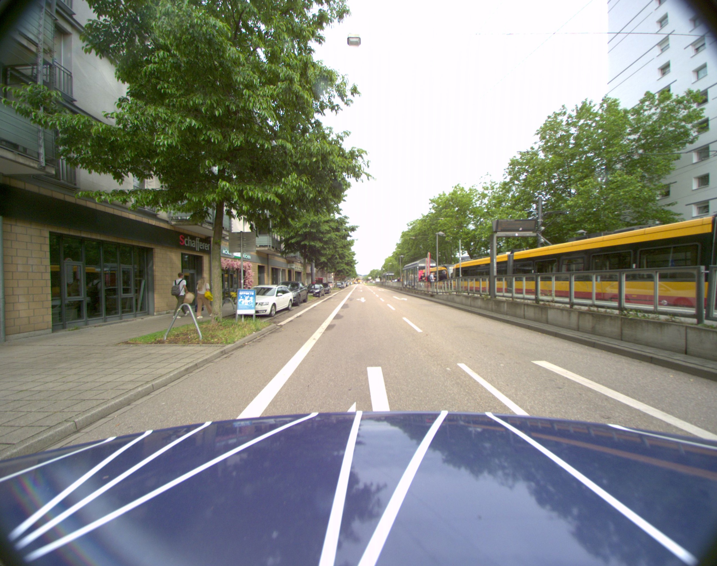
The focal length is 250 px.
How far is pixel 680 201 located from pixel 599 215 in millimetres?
10716

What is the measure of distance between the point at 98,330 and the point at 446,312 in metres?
13.6

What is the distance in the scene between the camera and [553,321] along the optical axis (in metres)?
6.87

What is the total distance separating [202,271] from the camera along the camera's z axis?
565 inches

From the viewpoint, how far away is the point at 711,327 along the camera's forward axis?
12.7 ft

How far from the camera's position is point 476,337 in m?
7.08

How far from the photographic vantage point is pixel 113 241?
914 centimetres

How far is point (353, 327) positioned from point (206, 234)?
32.7ft

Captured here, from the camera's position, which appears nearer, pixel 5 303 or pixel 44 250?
pixel 5 303

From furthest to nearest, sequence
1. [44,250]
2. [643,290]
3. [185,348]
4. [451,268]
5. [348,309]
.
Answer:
[451,268] > [348,309] > [643,290] > [44,250] > [185,348]

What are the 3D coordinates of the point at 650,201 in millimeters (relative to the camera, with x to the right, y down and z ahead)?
(29758, -8615, 25769)

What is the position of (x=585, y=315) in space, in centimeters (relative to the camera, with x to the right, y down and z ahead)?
(549, 71, 612)

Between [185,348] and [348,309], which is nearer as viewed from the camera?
[185,348]

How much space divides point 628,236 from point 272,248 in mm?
21951

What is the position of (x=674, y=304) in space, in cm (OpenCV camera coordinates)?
(1121, 67, 897)

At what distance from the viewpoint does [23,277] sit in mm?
6711

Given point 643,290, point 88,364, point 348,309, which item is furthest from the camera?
point 348,309

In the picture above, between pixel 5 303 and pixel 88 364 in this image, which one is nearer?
pixel 88 364

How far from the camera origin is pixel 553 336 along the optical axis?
6380 mm

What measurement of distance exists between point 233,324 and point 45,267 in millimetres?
5157

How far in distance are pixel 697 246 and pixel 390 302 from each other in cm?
1417

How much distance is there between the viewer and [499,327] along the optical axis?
26.9 feet

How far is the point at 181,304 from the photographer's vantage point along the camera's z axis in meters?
10.5
